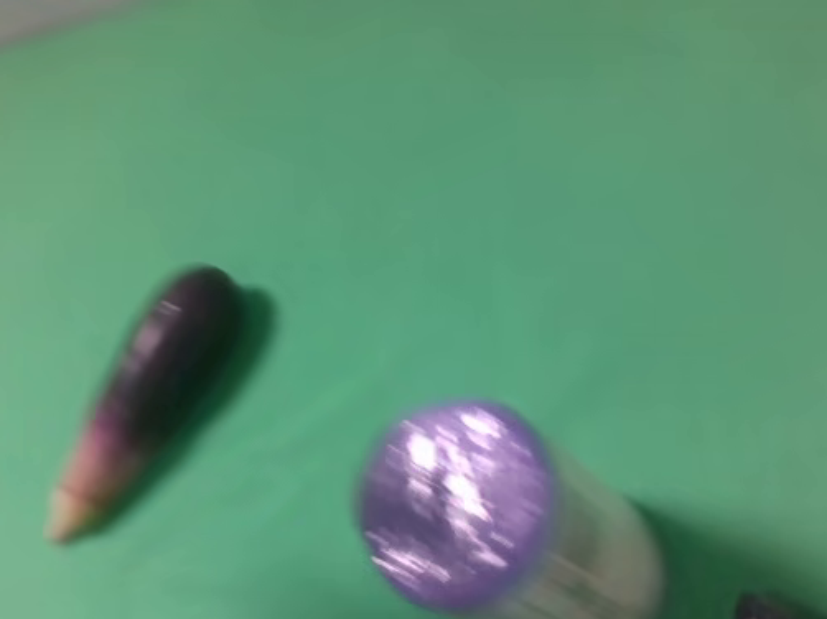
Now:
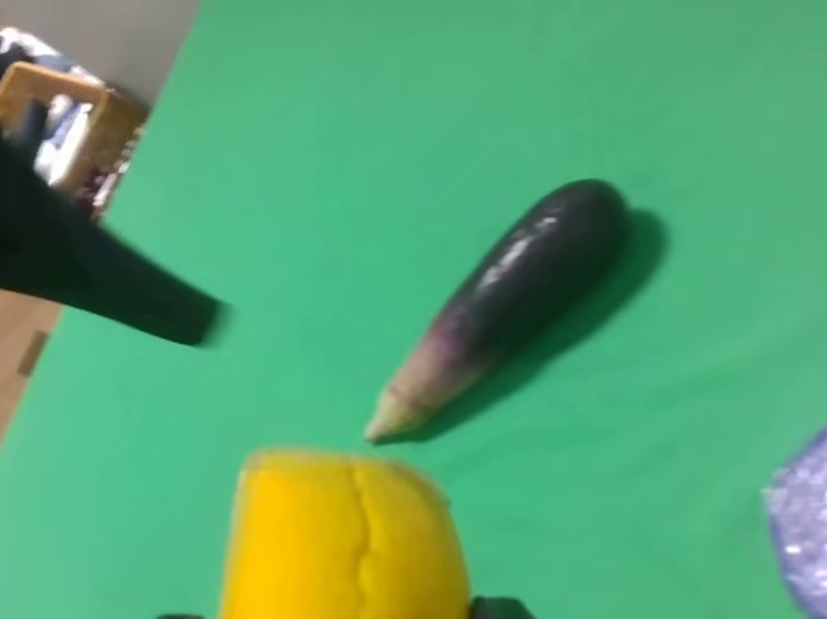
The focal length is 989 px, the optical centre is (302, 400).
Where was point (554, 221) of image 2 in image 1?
[175, 307]
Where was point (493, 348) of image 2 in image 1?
[147, 431]
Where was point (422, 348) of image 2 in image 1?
[82, 442]
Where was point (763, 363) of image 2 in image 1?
[364, 401]
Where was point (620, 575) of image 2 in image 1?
[285, 612]
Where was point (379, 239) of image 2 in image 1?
[32, 350]
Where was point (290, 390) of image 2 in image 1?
out of view
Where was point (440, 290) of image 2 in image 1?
[95, 388]
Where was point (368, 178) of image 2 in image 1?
[12, 294]
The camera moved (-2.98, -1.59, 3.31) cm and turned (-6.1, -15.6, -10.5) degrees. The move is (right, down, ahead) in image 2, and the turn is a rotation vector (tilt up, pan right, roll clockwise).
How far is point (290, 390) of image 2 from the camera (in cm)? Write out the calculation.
Match in image 1: out of view, so can't triangulate
Depth: about 63.6 cm
